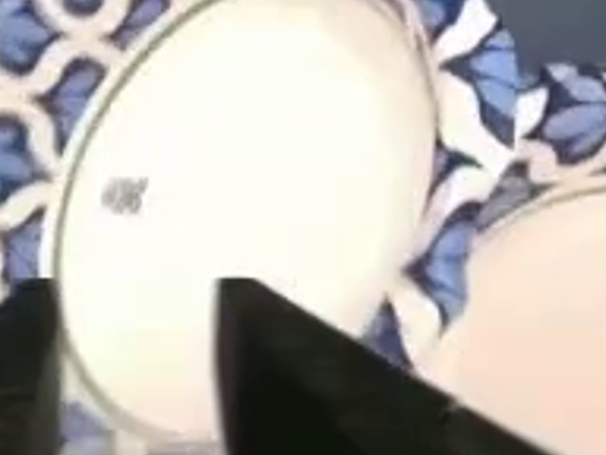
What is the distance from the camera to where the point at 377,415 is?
3.08 inches

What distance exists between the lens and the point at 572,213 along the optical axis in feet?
0.979

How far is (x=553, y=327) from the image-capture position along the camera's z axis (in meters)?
0.307

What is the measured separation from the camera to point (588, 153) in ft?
0.920

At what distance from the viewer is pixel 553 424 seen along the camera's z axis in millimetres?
306

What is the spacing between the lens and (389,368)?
89mm

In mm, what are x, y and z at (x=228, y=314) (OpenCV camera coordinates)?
(-8, 9, 103)

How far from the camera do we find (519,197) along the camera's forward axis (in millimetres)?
292

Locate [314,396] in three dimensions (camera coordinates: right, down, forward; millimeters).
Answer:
(0, 13, 81)

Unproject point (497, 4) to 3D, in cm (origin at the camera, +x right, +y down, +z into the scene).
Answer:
(5.7, -6.8, 33.1)

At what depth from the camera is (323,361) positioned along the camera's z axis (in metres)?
0.088

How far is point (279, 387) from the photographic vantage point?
0.287 ft
